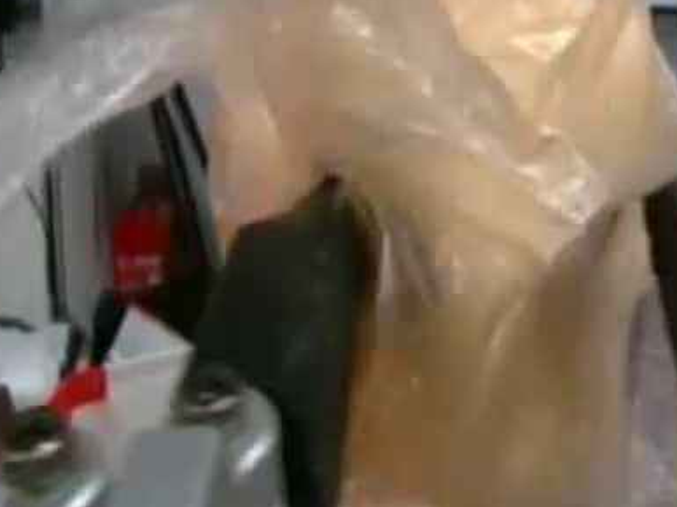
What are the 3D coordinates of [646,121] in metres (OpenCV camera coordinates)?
(0.042, -0.013, 0.113)

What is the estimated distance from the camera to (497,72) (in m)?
0.111

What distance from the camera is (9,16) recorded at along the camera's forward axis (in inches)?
71.69

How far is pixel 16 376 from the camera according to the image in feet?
4.101

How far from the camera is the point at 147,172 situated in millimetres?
2910

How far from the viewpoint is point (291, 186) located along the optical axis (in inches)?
4.81

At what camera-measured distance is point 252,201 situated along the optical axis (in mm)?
126

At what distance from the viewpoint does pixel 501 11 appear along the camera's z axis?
0.367 feet

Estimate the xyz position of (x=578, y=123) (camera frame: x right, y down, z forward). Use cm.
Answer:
(3.3, -1.3, 11.2)

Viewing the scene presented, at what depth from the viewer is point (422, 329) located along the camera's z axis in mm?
116

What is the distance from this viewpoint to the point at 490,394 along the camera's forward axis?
0.380ft
